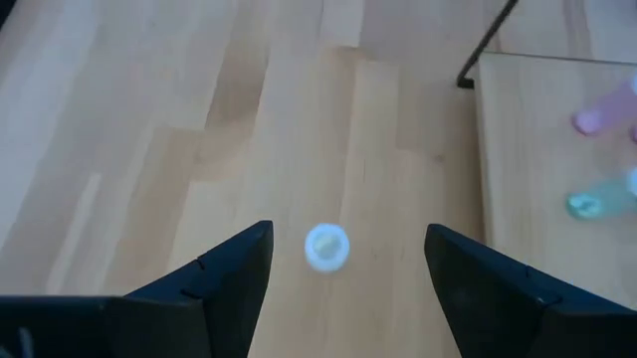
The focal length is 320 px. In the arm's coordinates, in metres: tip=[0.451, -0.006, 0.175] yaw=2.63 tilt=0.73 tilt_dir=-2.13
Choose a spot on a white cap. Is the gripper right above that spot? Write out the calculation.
White cap: pixel (325, 240)
Spot straight below the gripper: (327, 280)
Error right in the picture ≈ -0.004 m
Error up in the picture ≈ 0.023 m
Picture right, in the arm's axes = (cos(yaw), sin(yaw)) = (cos(2.63), sin(2.63)) = (-0.872, 0.490)
Picture up, in the arm's axes = (-sin(yaw), cos(yaw)) = (-0.490, -0.872)
Move = error right * picture right + error up * picture up = -0.004 * (-0.872, 0.490) + 0.023 * (-0.490, -0.872) = (-0.008, -0.022) m
Target = tip + move = (0.451, -0.006) + (-0.008, -0.022) = (0.443, -0.028) m
Length of the move = sqrt((-0.008)^2 + (-0.022)^2) = 0.023 m
Lined up (within 0.02 m)? 0.023 >= 0.02, so no
